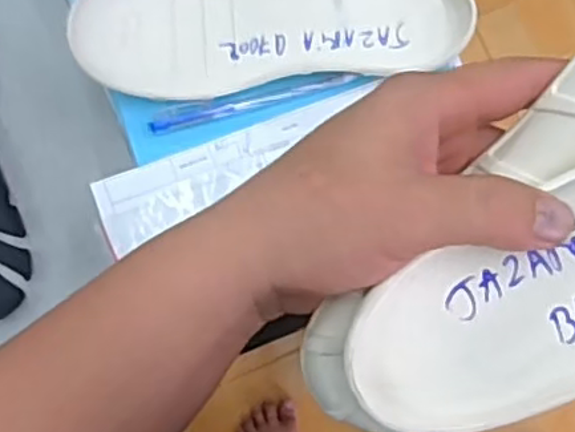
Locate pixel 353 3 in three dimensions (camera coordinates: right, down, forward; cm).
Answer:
(4.2, -13.4, 50.1)

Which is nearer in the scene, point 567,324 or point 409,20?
point 567,324

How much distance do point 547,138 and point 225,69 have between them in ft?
0.868

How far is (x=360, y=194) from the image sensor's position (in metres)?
0.247

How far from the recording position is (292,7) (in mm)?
503

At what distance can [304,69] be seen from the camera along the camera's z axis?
1.634 ft

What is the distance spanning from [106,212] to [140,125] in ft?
0.186

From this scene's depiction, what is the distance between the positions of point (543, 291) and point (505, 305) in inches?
0.56

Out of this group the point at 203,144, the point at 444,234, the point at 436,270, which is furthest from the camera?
the point at 203,144

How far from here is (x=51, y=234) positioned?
0.521 m

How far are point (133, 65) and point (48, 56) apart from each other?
3.60 inches

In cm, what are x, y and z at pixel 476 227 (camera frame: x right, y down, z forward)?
(5.8, 0.4, 24.1)

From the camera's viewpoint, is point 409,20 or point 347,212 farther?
point 409,20

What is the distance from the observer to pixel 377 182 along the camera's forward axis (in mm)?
247

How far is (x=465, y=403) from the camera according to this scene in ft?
0.894

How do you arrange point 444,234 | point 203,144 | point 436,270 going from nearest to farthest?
point 444,234 < point 436,270 < point 203,144

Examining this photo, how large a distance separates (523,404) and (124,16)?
344 mm

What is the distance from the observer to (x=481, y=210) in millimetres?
239

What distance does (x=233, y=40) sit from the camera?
0.502 metres

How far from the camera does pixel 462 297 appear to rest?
27.0 cm

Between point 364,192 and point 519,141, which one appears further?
point 519,141

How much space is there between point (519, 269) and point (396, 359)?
0.053 m

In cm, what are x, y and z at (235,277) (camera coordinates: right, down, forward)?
(-1.7, 2.1, 26.6)
